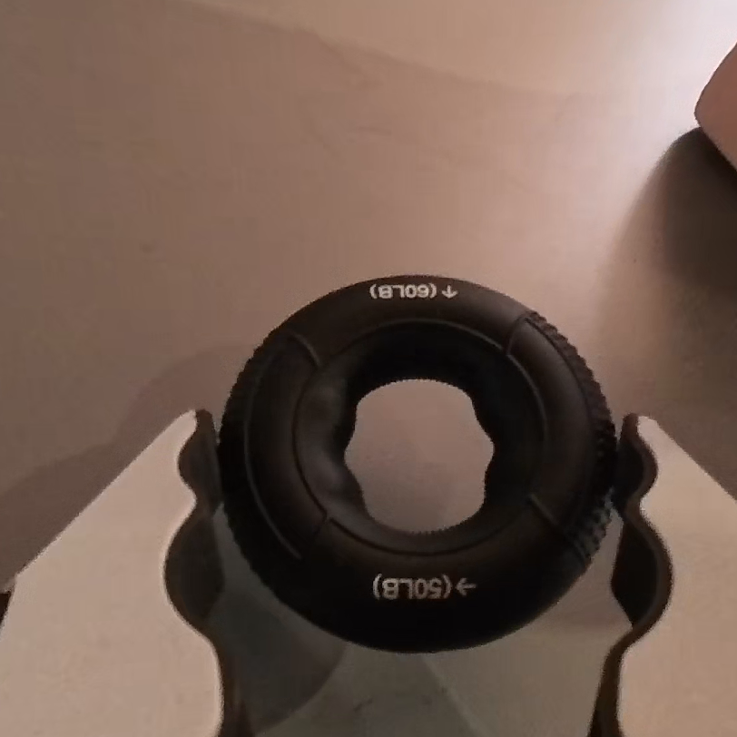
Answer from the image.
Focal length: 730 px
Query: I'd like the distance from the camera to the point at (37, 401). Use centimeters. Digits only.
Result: 17.2
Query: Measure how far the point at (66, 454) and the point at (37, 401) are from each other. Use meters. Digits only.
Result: 0.015
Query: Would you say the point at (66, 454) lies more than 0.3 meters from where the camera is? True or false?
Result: False
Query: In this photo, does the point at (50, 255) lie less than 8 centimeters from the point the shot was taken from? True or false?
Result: False
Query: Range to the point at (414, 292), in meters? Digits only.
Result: 0.147
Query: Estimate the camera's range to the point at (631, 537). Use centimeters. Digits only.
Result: 9.9
